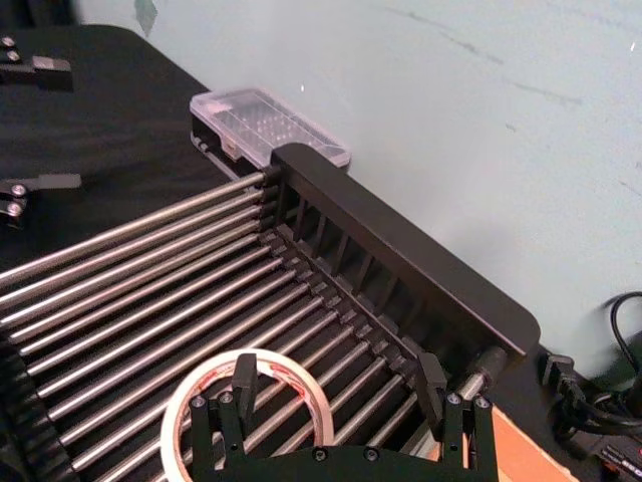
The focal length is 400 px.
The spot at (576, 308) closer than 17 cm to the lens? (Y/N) N
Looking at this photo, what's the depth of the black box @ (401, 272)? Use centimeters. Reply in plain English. 25 cm or so.
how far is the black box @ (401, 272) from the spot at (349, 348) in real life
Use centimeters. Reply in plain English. Roughly 7 cm in a straight line.
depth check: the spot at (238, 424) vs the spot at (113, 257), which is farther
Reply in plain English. The spot at (113, 257) lies farther out.
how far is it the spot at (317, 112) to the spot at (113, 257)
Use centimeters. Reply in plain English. ~25 cm
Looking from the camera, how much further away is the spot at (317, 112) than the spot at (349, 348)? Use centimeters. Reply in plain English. 13 cm behind.
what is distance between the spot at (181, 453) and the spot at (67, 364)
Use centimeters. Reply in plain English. The distance is about 9 cm.
